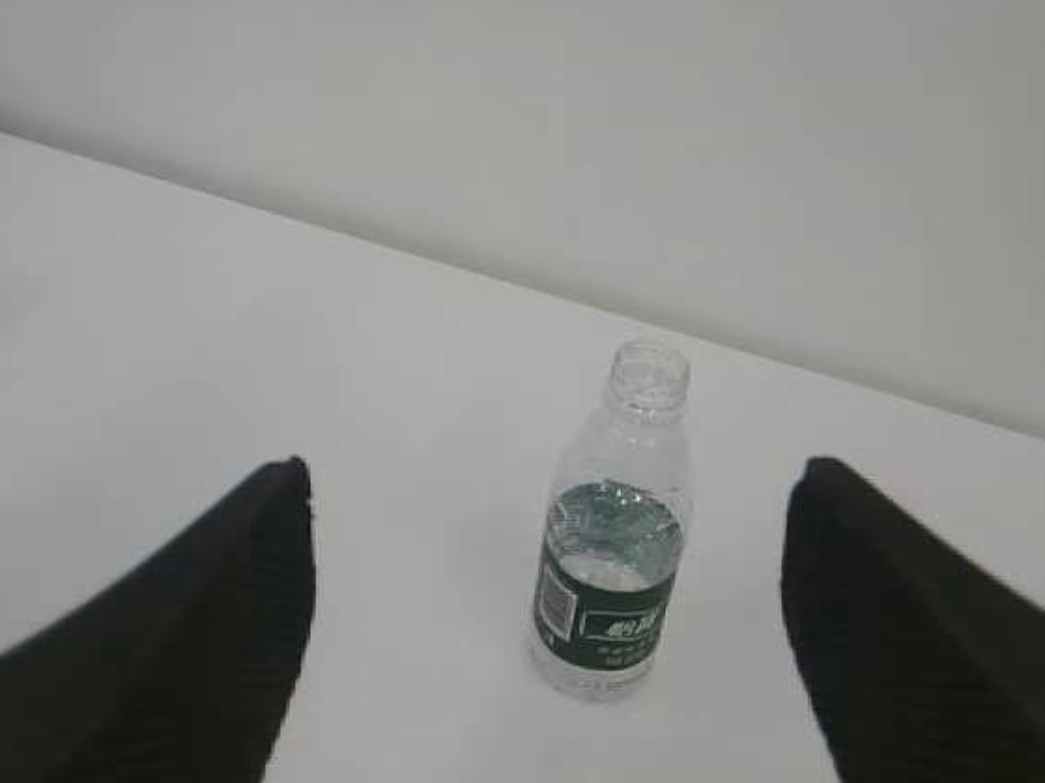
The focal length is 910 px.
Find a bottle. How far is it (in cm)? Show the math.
Pixel: (617, 520)
Edge pixels: (549, 504), (685, 538)
Apparent span = sqrt((685 - 549)^2 + (538 - 504)^2) = 140 px
True span: about 5.7 cm
Distance from the camera = focal length * true span / apparent span = 910 * 5.7 / 140 = 37.0 cm
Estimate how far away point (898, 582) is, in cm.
8.8
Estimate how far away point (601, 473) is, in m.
0.357
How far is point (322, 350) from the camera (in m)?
0.603
